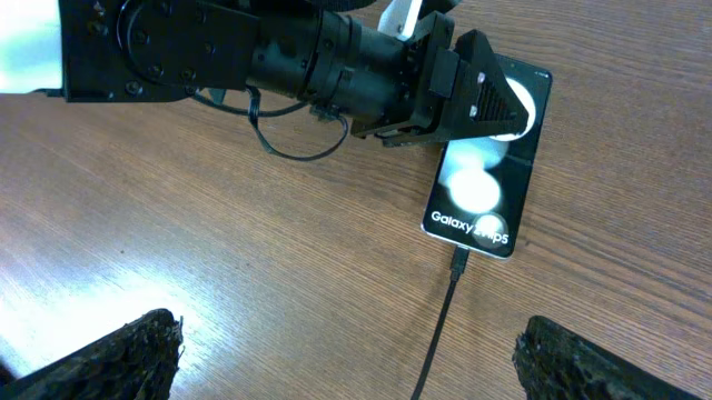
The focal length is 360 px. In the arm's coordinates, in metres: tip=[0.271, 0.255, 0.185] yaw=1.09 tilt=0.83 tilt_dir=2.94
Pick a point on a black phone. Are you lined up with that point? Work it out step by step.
Black phone: at (475, 203)
Where the gripper would land if lowered vertically: (426, 333)
Error right in the image ≈ 0.044 m
Error up in the image ≈ 0.095 m
Image right, in the arm's axes = (cos(yaw), sin(yaw)) = (cos(1.09), sin(1.09)) = (0.462, 0.887)
Image up, in the arm's axes = (-sin(yaw), cos(yaw)) = (-0.887, 0.462)
Move = error right * image right + error up * image up = 0.044 * (0.462, 0.887) + 0.095 * (-0.887, 0.462) = (-0.064, 0.083) m
New position = tip + move = (0.271, 0.255) + (-0.064, 0.083) = (0.207, 0.338) m
Length of the move = sqrt((-0.064)^2 + 0.083^2) = 0.105 m
Lined up (within 0.02 m)? 0.105 >= 0.02, so no
